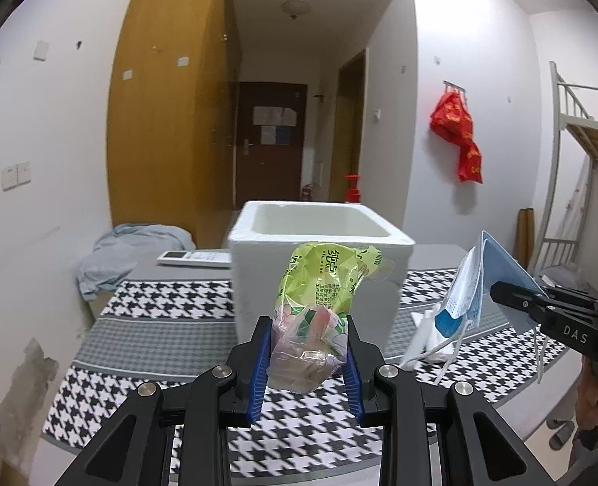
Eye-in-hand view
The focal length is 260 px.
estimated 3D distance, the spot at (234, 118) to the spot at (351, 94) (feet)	6
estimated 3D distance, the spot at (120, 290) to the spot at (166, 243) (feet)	3
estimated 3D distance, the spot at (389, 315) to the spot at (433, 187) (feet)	5
